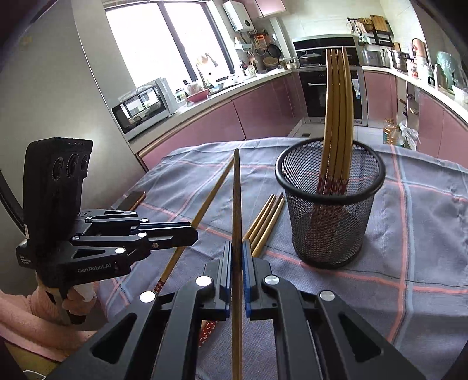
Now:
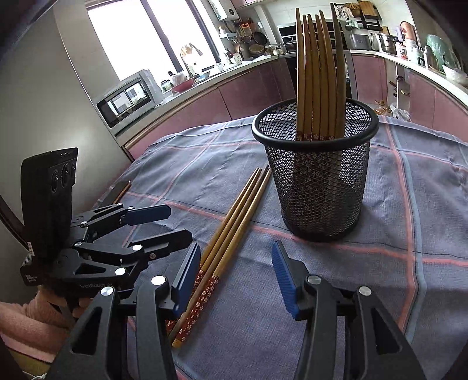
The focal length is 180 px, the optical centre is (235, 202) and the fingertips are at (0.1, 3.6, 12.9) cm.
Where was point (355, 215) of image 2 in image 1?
[357, 247]
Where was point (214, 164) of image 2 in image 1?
[230, 186]
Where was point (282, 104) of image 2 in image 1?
[301, 144]
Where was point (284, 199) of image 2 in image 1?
[296, 229]
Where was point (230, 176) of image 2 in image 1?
[246, 200]
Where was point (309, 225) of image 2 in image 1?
[317, 255]
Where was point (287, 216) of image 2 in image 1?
[298, 245]
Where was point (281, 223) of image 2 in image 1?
[292, 249]
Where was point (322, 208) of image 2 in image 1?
[329, 241]
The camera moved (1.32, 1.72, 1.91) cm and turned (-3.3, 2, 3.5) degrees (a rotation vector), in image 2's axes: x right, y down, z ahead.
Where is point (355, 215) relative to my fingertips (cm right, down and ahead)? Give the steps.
Same point in image 1: (357, 247)
Lens distortion: too large to triangulate
Depth ≈ 12.8 cm
Right of the camera ≈ 10.2 cm
Down from the camera ≈ 1.2 cm
From the fingertips = (right, down, depth) - fingertips = (10.2, 1.2, 12.8) - (0.1, 3.6, 12.9) = (10.1, -2.4, -0.1) cm
Between the fingers? no
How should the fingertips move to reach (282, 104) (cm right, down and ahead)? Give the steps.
Same point in image 1: (301, 144)
Lens distortion: too large to triangulate
Depth ≈ 13.4 cm
Right of the camera ≈ 4.0 cm
Down from the camera ≈ -8.4 cm
From the fingertips = (right, down, depth) - fingertips = (4.0, -8.4, 13.4) - (0.1, 3.6, 12.9) = (3.9, -12.0, 0.5) cm
Between the fingers? no
